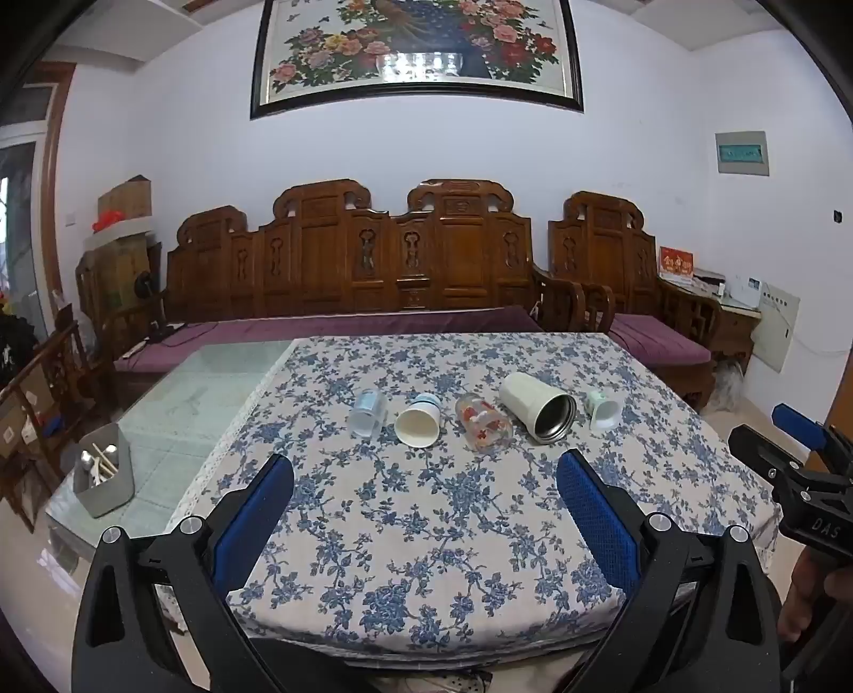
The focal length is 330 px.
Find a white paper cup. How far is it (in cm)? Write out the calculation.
Position in the image: (419, 422)
Endpoints: (396, 420), (440, 420)
Apparent span = 440 - 396 = 44 px
True span ≈ 6.9 cm
Distance = focal length · true span / apparent span = 330 · 6.9 / 44 = 51.8 cm
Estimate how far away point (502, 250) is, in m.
1.523
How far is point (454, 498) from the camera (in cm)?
41.8
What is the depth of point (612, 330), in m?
1.226
